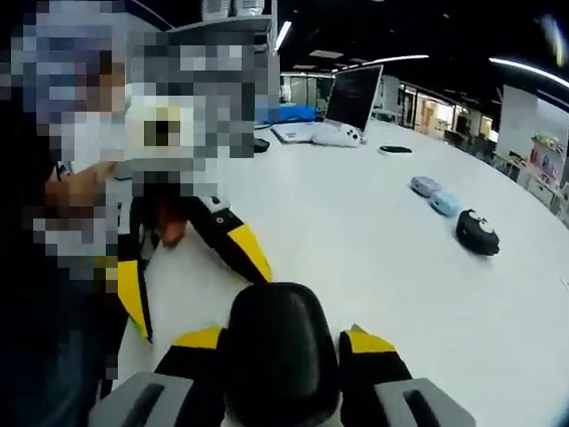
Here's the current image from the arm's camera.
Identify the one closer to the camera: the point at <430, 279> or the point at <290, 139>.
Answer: the point at <430, 279>
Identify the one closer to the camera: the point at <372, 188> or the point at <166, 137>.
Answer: the point at <166, 137>
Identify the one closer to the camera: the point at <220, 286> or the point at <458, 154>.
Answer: the point at <220, 286>
